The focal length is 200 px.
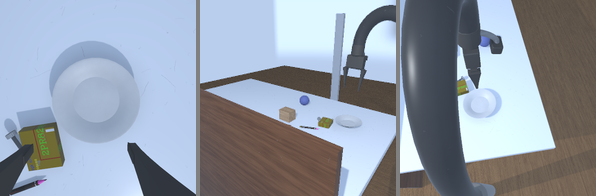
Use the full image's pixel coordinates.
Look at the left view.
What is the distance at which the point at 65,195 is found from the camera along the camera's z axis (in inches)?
15.03

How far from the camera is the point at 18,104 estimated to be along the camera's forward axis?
0.346m

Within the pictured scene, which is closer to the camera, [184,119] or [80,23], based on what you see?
[80,23]

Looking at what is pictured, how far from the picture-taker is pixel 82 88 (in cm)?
33.4

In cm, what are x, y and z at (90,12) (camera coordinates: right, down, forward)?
(-1.2, -13.2, 31.3)

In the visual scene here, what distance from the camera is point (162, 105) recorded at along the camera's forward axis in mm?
341

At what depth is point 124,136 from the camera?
0.354 metres

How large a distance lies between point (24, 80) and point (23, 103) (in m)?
0.040

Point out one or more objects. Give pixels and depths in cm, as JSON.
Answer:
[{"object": "plate", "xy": [96, 100], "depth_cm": 33.8}, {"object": "box", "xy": [43, 146], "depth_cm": 33.6}, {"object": "bolt", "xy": [14, 138], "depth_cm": 34.6}, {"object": "pen", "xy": [26, 186], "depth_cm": 37.0}]

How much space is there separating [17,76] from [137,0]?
8.95 inches

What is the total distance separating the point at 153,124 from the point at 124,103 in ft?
0.217

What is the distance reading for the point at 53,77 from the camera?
335mm

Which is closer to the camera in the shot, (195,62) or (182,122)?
(195,62)

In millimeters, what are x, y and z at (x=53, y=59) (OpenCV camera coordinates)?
(-72, -63, 329)

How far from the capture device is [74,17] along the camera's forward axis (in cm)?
31.4

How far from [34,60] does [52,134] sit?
12.6cm

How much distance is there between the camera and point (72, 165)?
36.8 centimetres
